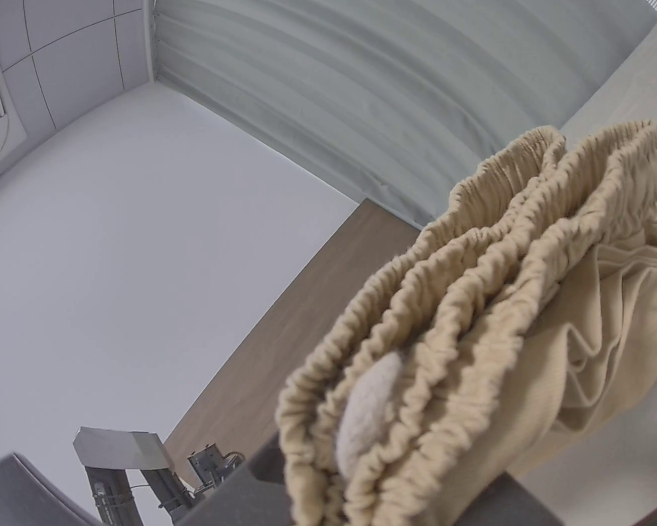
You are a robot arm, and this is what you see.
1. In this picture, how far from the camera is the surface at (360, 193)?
139 centimeters
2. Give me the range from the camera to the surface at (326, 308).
106 centimeters
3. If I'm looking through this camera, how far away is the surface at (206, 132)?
150 centimeters
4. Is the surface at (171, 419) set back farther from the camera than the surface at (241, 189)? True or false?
false
